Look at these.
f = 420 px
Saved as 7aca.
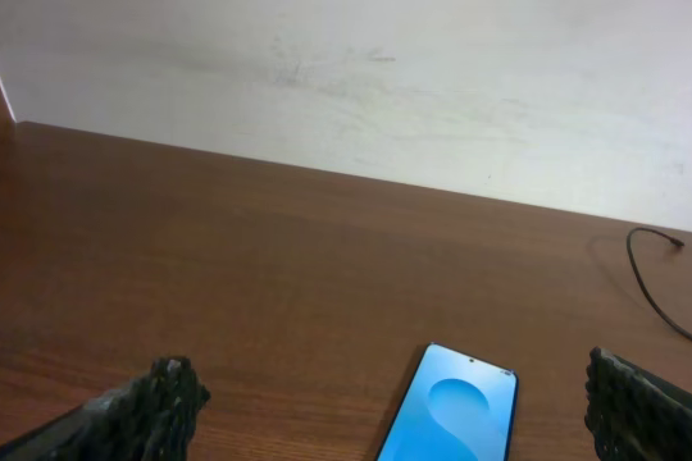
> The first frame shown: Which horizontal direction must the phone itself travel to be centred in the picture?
left
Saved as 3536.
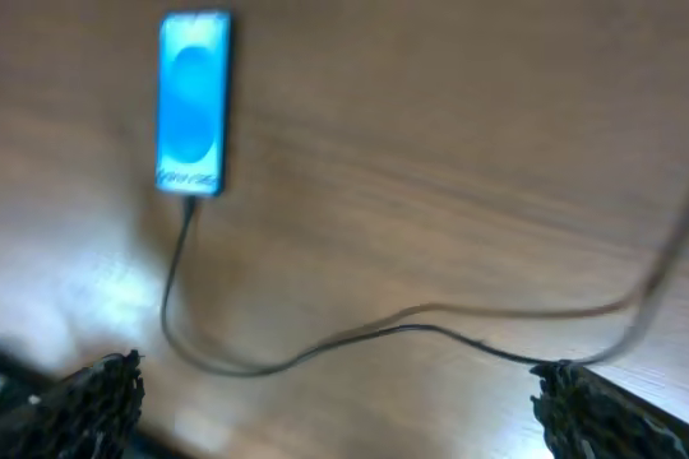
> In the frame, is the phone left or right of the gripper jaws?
left
